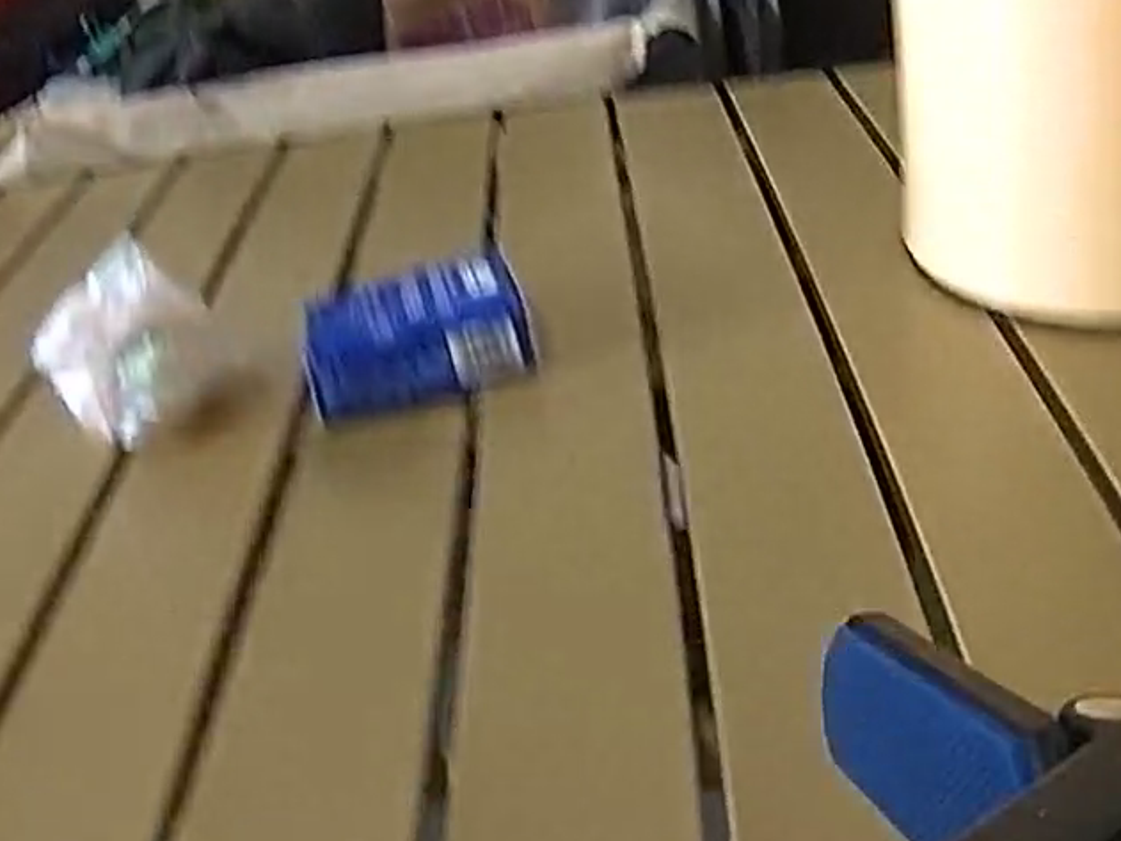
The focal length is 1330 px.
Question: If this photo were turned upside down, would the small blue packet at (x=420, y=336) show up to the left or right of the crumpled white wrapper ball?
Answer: left

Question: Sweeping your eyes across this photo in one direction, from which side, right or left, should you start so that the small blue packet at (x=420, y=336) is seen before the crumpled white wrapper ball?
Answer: right

